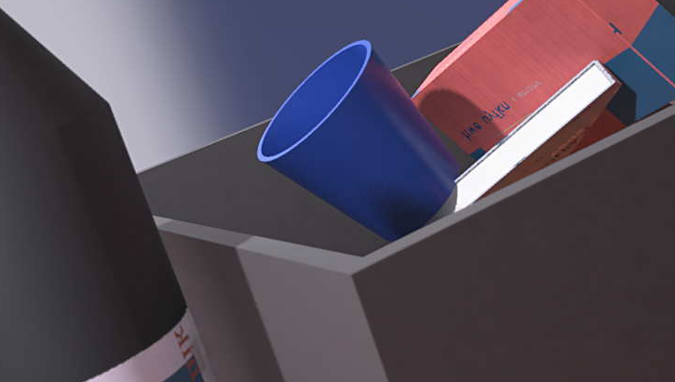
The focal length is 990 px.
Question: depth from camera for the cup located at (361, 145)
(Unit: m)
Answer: 0.507

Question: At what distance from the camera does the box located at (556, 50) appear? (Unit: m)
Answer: 0.525

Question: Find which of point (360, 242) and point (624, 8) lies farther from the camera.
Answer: point (360, 242)

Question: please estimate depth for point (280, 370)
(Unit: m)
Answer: 0.359

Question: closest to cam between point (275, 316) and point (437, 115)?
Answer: point (275, 316)

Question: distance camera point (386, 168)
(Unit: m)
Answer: 0.517

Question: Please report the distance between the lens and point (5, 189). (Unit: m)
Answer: 0.297

